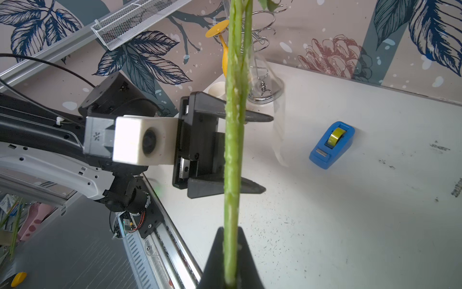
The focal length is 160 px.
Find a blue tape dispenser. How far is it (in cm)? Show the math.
Pixel: (336, 141)
Edges: (317, 165), (348, 125)
Size in pixels = √((348 - 317)² + (165 - 125)²) = 51 px
Physical size ≈ 12.4 cm
Distance = focal length × physical size / size in pixels = 160 × 12.4 / 51 = 38.9 cm
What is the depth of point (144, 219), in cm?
47.8
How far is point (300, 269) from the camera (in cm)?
32.7
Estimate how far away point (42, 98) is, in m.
0.504
